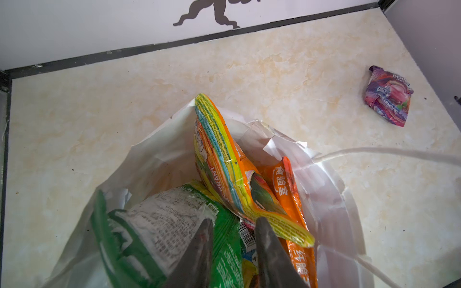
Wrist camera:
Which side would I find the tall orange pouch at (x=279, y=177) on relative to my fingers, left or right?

Right

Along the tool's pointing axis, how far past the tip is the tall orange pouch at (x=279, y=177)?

0.059 m

